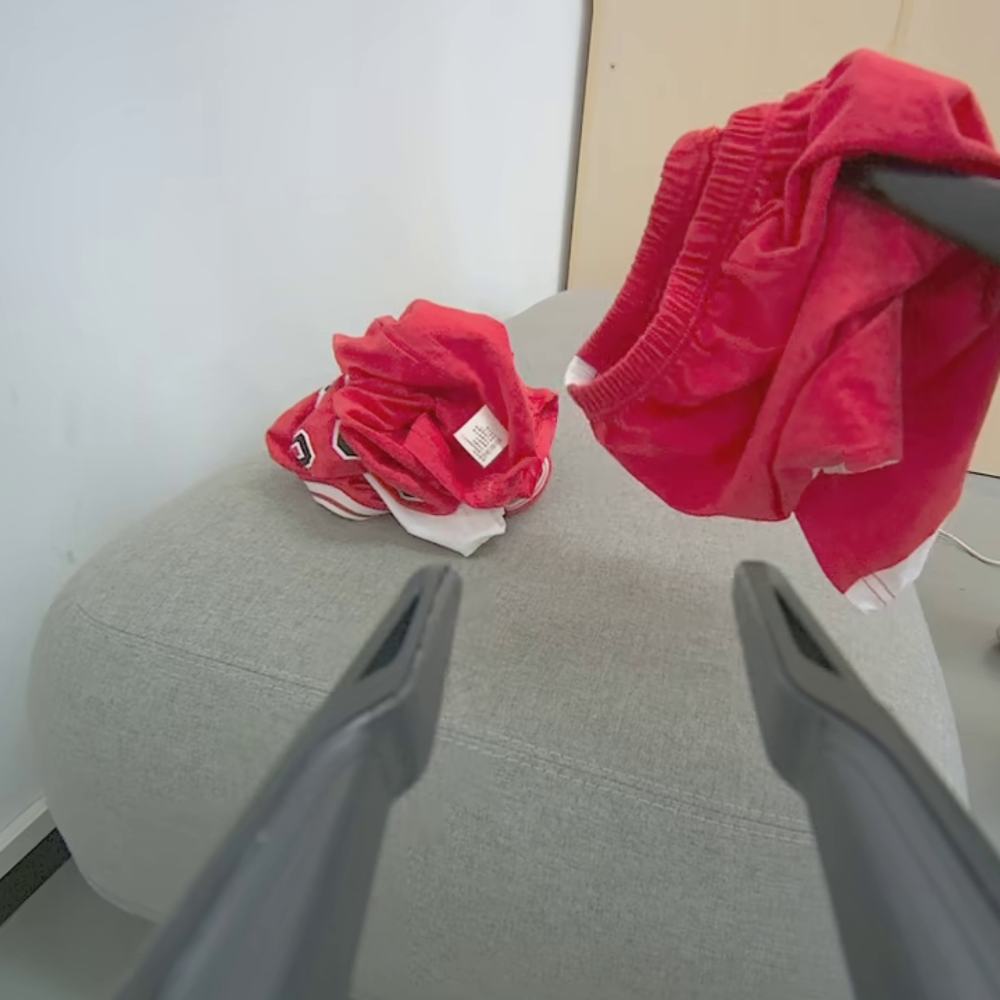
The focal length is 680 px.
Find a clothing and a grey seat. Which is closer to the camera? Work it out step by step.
Clothing: at (784, 372), depth ≈ 24.6 cm
Grey seat: at (599, 863), depth ≈ 31.9 cm
Comparison: 24.6 < 31.9
Answer: clothing
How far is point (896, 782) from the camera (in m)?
0.067
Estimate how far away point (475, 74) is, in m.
0.974
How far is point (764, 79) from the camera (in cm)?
134.5
